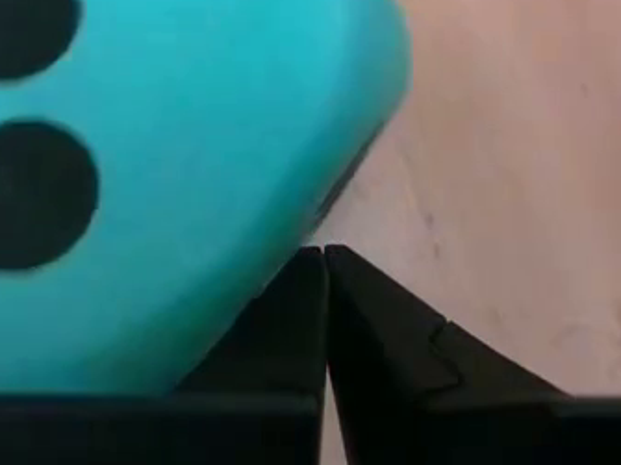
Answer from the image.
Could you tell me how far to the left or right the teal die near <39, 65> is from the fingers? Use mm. left 36
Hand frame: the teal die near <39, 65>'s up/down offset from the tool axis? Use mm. up 43
